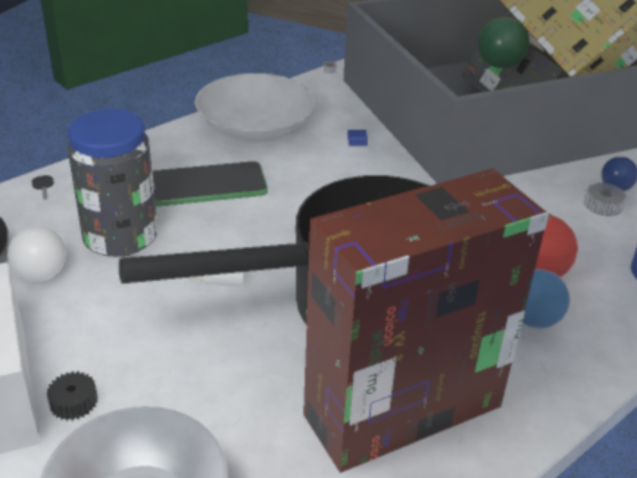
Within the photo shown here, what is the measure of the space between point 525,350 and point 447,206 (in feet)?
0.81

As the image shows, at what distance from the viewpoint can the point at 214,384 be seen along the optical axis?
752 millimetres

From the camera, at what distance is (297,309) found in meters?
0.83

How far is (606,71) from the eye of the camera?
1.01m

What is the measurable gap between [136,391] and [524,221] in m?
0.37

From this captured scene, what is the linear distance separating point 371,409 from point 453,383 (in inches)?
3.08

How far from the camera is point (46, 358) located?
0.77 m

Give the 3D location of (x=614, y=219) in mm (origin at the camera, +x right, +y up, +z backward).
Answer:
(342, 22, -975)

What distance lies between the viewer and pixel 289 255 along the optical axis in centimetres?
75.2

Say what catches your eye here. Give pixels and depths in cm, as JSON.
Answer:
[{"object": "ball", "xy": [36, 253], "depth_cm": 81.5}]

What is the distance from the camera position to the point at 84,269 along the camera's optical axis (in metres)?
0.87

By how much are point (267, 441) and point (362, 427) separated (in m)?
0.09

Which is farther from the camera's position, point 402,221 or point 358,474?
point 358,474

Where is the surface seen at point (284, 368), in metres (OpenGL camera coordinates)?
(-0.031, -0.119, -0.771)

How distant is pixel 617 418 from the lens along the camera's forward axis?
0.76m

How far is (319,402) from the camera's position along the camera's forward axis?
0.68 meters
